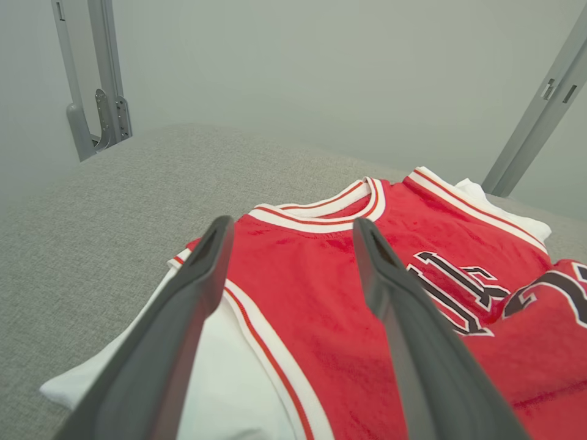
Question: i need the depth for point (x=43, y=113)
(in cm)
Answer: Somewhere near 60.9 centimeters.

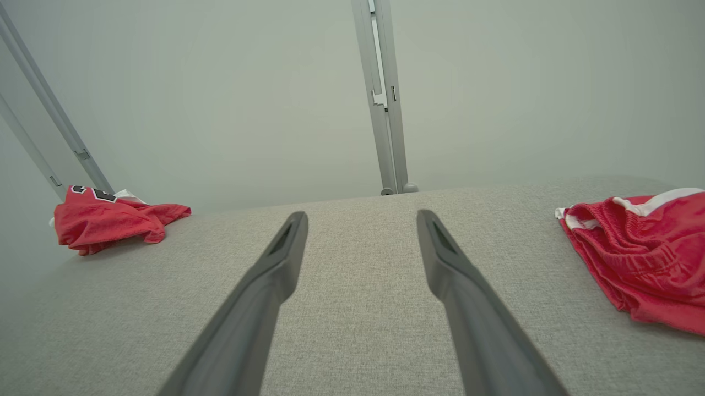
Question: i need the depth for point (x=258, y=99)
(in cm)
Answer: Somewhere near 71.7 centimeters.

